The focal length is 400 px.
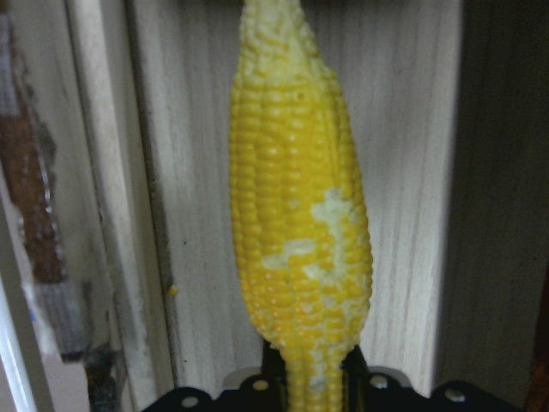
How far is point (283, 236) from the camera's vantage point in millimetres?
117

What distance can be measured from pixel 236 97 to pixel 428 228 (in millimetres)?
125

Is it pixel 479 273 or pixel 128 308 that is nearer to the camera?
pixel 128 308

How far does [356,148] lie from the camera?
0.590ft

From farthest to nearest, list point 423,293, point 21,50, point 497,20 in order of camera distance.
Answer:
point 423,293 > point 497,20 > point 21,50

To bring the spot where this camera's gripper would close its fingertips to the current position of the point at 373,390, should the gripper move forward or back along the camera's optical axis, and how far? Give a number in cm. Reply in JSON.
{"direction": "back", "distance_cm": 5.2}

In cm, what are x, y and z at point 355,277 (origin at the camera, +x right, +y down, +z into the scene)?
(2.4, 2.2, 12.3)

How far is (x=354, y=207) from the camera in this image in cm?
12.3

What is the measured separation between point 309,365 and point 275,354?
0.01m

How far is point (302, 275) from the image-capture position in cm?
11.8

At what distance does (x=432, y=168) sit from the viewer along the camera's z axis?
0.19 metres

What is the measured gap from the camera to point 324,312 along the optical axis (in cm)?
12.0

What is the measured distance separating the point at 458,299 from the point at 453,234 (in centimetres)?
3.9

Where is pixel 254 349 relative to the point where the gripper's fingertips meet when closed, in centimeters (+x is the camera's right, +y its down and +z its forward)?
(-2.4, 1.4, 4.1)

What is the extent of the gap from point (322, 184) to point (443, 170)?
100 millimetres

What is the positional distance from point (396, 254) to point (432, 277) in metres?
0.03

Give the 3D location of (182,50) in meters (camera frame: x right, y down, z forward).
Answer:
(-0.037, -0.061, 0.154)

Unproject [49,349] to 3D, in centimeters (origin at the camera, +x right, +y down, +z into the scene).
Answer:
(-6.1, 3.8, 10.6)

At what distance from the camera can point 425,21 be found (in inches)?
6.62

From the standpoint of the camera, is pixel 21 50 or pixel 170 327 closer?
pixel 21 50

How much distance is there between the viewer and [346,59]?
0.17 meters

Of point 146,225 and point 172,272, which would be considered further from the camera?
point 172,272

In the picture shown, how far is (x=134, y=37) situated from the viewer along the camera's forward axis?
0.491 ft

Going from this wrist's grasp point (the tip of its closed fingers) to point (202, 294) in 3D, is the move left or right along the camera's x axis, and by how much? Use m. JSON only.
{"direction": "left", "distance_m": 0.047}

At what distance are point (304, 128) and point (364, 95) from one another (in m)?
0.07

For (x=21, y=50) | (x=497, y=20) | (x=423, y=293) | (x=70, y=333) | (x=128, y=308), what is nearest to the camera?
(x=21, y=50)

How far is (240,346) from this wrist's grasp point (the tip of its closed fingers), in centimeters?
5.1
